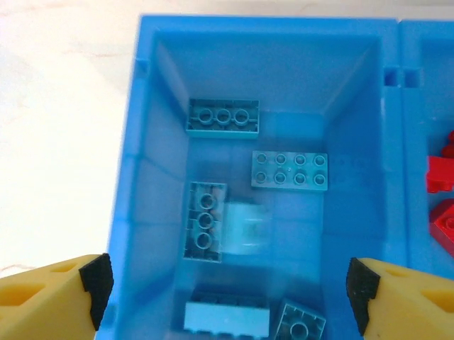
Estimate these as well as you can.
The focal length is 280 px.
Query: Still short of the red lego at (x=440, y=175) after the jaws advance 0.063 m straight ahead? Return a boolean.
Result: true
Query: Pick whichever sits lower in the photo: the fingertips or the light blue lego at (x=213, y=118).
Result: the fingertips
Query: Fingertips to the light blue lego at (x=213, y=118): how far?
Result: around 0.173 m
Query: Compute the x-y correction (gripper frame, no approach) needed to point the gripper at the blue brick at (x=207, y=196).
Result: left: 0.018 m, down: 0.054 m
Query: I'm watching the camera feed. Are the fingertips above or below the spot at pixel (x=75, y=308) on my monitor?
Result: above
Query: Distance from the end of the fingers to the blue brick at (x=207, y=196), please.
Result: around 0.143 m
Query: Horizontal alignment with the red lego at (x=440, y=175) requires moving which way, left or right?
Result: right
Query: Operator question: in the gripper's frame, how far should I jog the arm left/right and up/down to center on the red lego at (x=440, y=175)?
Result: right: 0.165 m, down: 0.028 m
